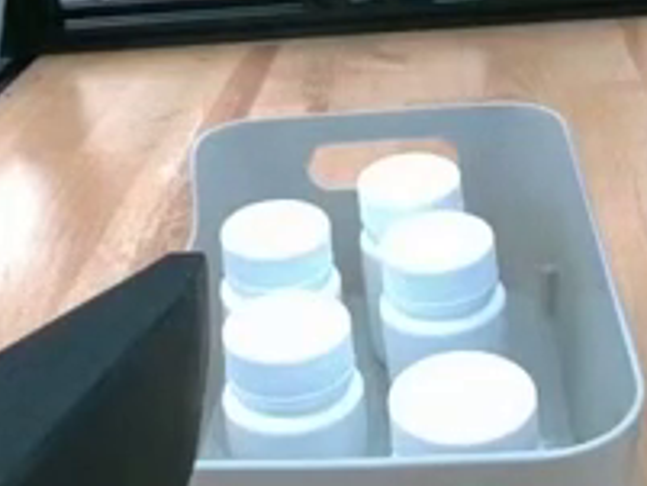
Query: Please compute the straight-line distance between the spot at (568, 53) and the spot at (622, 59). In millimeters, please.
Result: 37 millimetres
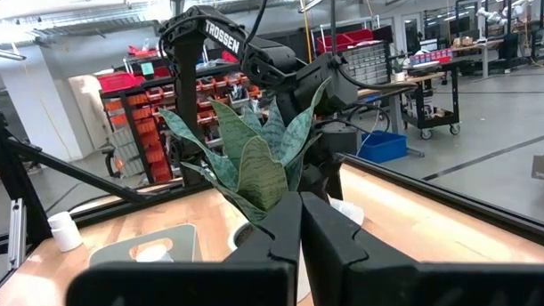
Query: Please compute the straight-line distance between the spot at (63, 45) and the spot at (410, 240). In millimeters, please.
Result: 5621 millimetres
